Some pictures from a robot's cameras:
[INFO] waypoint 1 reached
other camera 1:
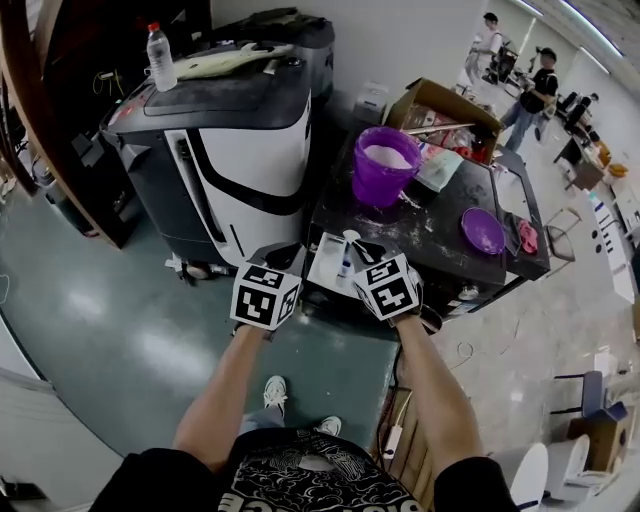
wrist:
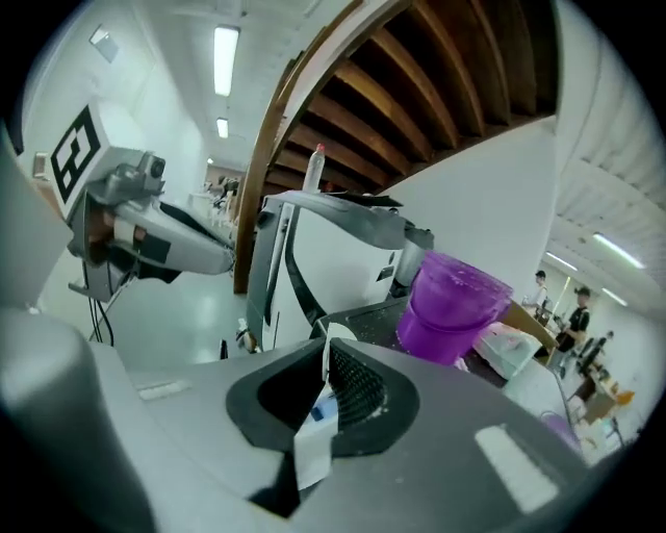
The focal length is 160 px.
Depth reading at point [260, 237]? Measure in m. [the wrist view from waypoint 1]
0.720

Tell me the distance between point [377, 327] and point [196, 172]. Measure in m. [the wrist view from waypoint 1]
4.907

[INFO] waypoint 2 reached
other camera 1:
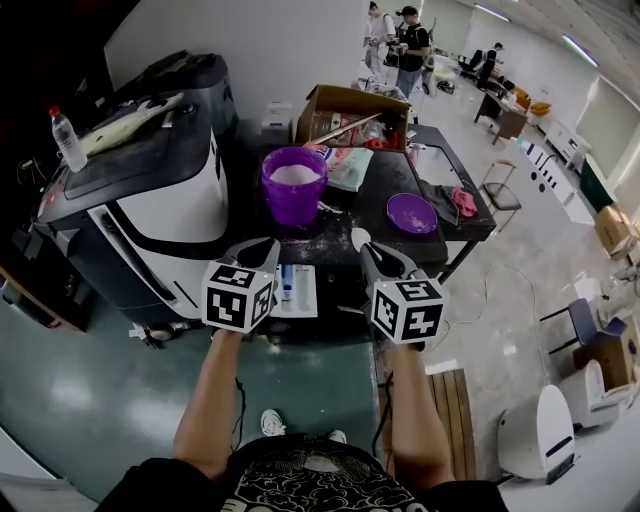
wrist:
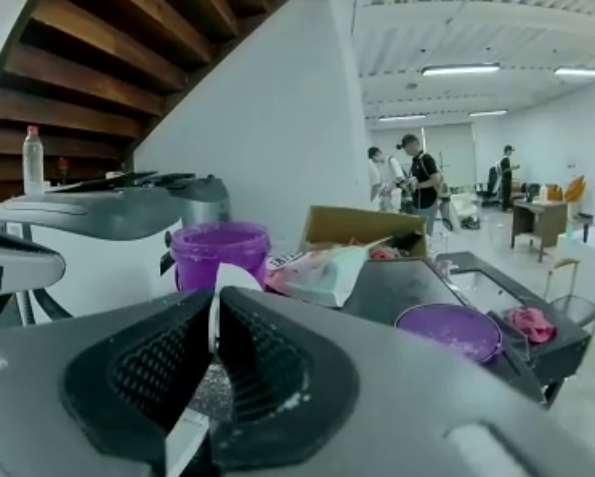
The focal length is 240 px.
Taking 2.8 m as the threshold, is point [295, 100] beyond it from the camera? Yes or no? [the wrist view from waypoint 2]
no

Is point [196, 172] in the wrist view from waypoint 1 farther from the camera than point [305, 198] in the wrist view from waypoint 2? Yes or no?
yes

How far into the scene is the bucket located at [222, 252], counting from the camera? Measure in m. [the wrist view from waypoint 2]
0.326

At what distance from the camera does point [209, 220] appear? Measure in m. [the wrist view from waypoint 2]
1.195

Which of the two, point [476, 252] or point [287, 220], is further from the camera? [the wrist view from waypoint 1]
point [476, 252]

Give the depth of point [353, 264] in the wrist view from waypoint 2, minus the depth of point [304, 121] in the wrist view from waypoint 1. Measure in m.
-0.385

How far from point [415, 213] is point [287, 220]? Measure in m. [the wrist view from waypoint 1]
1.344

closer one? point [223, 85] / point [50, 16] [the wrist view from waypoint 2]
point [50, 16]

